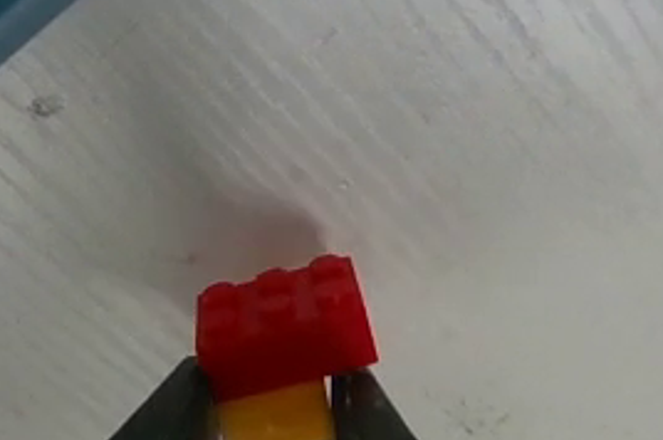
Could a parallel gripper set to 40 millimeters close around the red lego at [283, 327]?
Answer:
yes
